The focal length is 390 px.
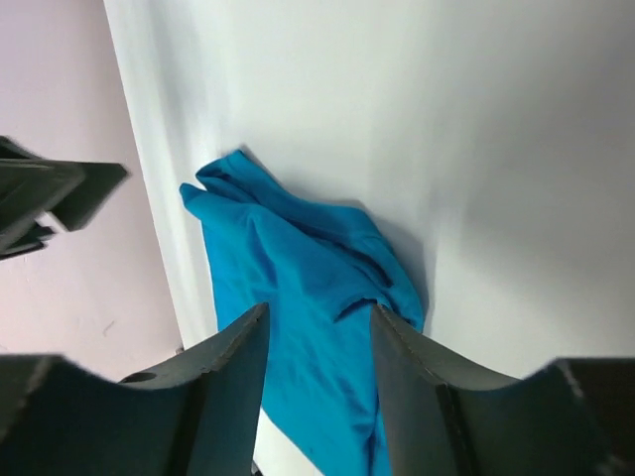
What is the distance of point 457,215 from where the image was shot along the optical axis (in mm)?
182

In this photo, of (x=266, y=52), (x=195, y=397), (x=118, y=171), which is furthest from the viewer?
(x=118, y=171)

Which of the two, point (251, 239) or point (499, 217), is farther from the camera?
point (251, 239)

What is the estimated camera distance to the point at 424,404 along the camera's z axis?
76 millimetres

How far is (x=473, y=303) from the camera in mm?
190

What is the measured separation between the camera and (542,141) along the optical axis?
0.469ft

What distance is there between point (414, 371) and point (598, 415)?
0.169 ft

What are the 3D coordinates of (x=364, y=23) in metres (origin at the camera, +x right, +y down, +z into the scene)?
(0.027, -0.115, 0.190)

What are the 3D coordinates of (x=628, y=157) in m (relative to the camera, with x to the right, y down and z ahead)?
(0.103, -0.032, 0.124)

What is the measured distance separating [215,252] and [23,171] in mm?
148

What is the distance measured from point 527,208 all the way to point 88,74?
69.4cm

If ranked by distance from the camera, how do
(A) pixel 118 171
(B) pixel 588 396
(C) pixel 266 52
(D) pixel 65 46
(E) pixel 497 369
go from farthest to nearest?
(D) pixel 65 46
(A) pixel 118 171
(C) pixel 266 52
(E) pixel 497 369
(B) pixel 588 396

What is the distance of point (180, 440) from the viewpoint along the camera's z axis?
64 millimetres

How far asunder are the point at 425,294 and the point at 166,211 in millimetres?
476

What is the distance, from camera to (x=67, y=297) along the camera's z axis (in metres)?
0.726

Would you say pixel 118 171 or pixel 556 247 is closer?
pixel 556 247

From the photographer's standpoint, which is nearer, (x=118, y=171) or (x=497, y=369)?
(x=497, y=369)

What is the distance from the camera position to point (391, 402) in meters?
0.110

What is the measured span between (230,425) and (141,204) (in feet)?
2.398

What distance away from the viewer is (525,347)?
0.574ft

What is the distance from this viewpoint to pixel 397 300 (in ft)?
0.640

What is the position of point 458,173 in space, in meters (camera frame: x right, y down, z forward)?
(0.067, -0.037, 0.175)

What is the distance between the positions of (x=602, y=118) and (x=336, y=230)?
5.28 inches
